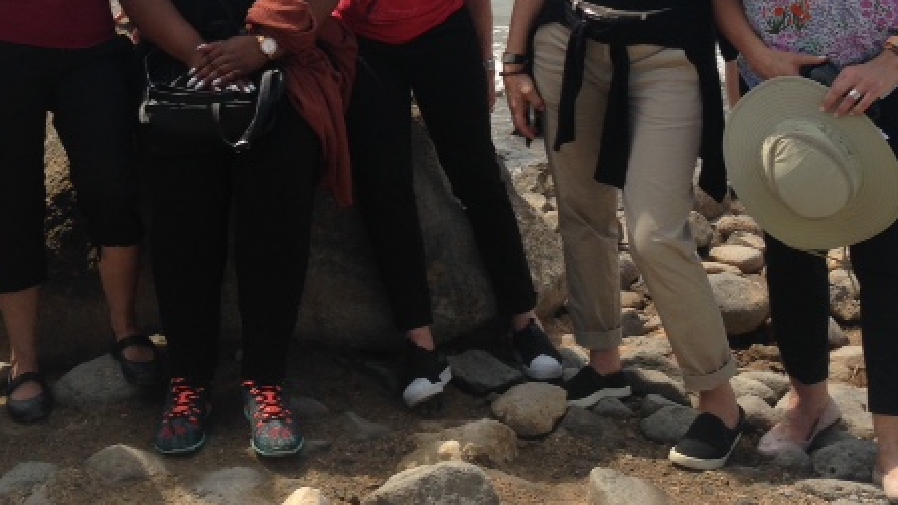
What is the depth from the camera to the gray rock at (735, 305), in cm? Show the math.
Edges: (725, 271), (745, 336)
Physical span across the line of sight ≈ 29.0 cm
Span in the image = sqrt((745 - 725)^2 + (336 - 271)^2) = 68 px
Focal length ≈ 1410 px
Distance from the camera = focal length * physical span / span in the image = 1410 * 29.0 / 68 = 601.3 cm
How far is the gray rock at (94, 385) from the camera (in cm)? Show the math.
Edges: (55, 400), (123, 375)
Physical span across the line of sight ≈ 25.6 cm
Span in the image = sqrt((123 - 55)^2 + (400 - 375)^2) = 72 px
Distance from the camera = focal length * physical span / span in the image = 1410 * 25.6 / 72 = 501.3 cm
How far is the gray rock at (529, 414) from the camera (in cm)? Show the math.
Edges: (491, 409), (567, 409)
Physical span across the line of sight ≈ 25.9 cm
Span in the image = 567 - 491 = 76 px
Distance from the camera = focal length * physical span / span in the image = 1410 * 25.9 / 76 = 480.5 cm
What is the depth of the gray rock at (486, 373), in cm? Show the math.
Edges: (452, 374), (523, 374)
Physical span across the line of sight ≈ 25.8 cm
Span in the image = 523 - 452 = 71 px
Distance from the camera = focal length * physical span / span in the image = 1410 * 25.8 / 71 = 512.4 cm
